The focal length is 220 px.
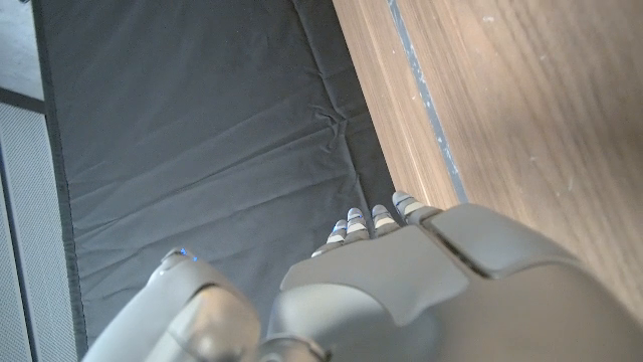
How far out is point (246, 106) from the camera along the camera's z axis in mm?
552

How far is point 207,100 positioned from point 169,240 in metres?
0.336

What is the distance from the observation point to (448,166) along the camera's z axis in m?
0.238

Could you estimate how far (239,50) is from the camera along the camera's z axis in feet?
1.874

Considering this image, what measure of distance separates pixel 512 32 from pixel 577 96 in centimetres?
4.6

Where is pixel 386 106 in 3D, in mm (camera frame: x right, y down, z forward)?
(117, -125, 376)

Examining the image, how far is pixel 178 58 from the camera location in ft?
1.962

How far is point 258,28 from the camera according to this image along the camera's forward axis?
569 millimetres

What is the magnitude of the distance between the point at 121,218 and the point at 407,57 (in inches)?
28.20

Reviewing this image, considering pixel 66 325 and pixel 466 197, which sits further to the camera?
pixel 66 325

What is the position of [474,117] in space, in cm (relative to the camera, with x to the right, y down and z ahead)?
(12.4, -5.0, 17.5)

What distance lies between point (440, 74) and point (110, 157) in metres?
0.776

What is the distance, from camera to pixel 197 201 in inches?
21.52

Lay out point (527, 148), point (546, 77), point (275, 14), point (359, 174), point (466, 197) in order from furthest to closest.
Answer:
point (275, 14)
point (359, 174)
point (466, 197)
point (527, 148)
point (546, 77)

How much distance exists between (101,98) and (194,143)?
32.3cm

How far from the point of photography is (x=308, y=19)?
55.0cm

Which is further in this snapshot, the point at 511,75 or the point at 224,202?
the point at 224,202

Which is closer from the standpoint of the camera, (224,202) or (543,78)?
(543,78)

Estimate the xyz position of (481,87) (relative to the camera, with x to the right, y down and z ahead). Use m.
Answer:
(0.118, -0.065, 0.159)

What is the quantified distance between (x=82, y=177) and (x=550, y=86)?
900 mm

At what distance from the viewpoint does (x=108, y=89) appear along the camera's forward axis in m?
0.624

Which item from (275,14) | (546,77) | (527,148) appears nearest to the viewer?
(546,77)

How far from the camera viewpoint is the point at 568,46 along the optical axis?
0.102 m
